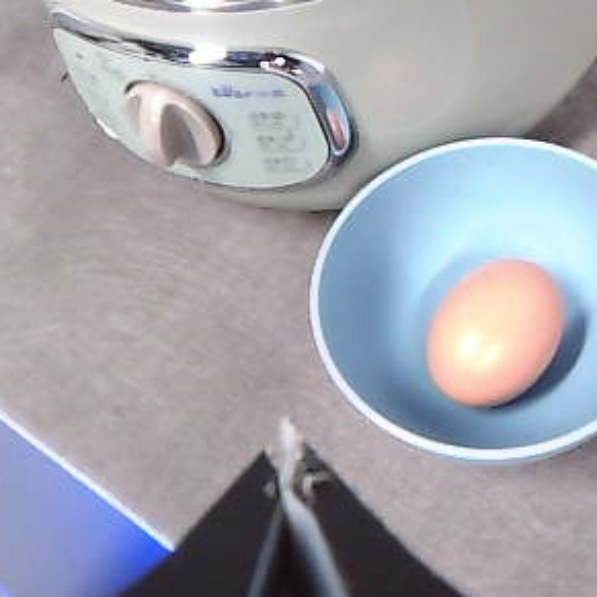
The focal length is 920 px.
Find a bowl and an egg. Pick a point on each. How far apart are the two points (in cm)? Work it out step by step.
Bowl: at (466, 204), depth ≈ 35.4 cm
Egg: at (499, 325), depth ≈ 32.0 cm
Difference in the image plane ≈ 4.5 cm
Depth difference = 35.4 − 32.0 = 3.4 cm
Distance = √(difference in the image plane² + depth difference²) = √(4.5² + 3.4²) = 5.6 cm
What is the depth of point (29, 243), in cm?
43.5
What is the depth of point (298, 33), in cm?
29.5
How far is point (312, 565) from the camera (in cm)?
10.1
